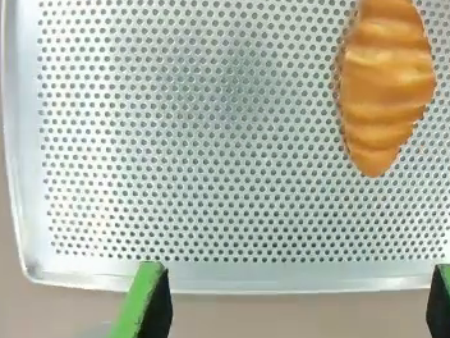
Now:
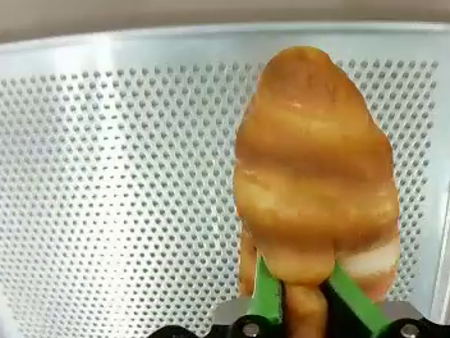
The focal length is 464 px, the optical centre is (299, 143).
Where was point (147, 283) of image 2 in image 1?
[207, 156]
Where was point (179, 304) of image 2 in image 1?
[235, 182]
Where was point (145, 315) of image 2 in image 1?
[196, 195]
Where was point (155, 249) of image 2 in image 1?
[222, 116]
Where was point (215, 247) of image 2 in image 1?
[282, 118]
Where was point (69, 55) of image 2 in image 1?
out of view
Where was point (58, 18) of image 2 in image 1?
out of view
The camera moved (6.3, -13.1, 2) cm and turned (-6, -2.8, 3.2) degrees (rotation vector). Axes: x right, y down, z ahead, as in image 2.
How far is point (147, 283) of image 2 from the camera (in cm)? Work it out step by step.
Same point in image 1: (207, 156)
Lens distortion: too large to triangulate
Depth ≈ 33.4 cm
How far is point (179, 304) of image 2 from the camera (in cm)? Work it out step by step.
Same point in image 1: (235, 182)
Lens distortion: too large to triangulate
Depth ≈ 34.2 cm
